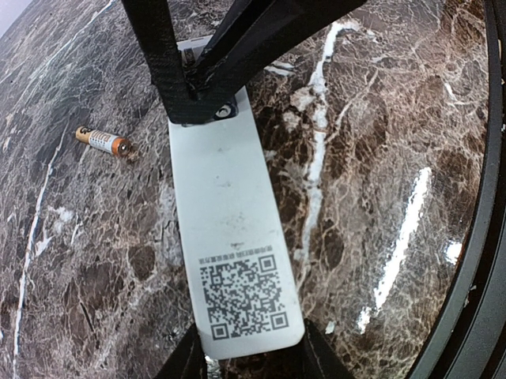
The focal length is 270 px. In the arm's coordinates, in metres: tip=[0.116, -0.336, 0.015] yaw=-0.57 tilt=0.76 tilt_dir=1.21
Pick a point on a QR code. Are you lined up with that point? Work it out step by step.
QR code: pixel (240, 296)
Going straight down, the gripper lands at: (252, 333)
Gap right in the image ≈ -0.001 m
Gap up in the image ≈ 0.016 m
Image right, in the arm's axes = (cos(yaw), sin(yaw)) = (cos(-0.57), sin(-0.57)) = (0.842, -0.540)
Image up, in the arm's axes = (-sin(yaw), cos(yaw)) = (0.540, 0.842)
Move = gap right × image right + gap up × image up = -0.001 × (0.842, -0.540) + 0.016 × (0.540, 0.842) = (0.008, 0.014) m
Target = tip + move = (0.116, -0.336) + (0.008, 0.014) = (0.124, -0.322) m
Length of the move = √(0.008² + 0.014²) = 0.016 m
Lined up (within 0.02 m)? 0.016 < 0.02, so yes
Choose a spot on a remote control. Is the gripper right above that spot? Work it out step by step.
Remote control: pixel (228, 260)
Going straight down, the gripper lands at: (252, 333)
Gap right in the image ≈ -0.005 m
Gap up in the image ≈ 0.028 m
Image right, in the arm's axes = (cos(yaw), sin(yaw)) = (cos(-0.57), sin(-0.57)) = (0.842, -0.540)
Image up, in the arm's axes = (-sin(yaw), cos(yaw)) = (0.540, 0.842)
Move = gap right × image right + gap up × image up = -0.005 × (0.842, -0.540) + 0.028 × (0.540, 0.842) = (0.011, 0.026) m
Target = tip + move = (0.116, -0.336) + (0.011, 0.026) = (0.127, -0.310) m
Length of the move = √(0.011² + 0.026²) = 0.028 m
Lined up (within 0.02 m)? 0.028 ≥ 0.02, so no
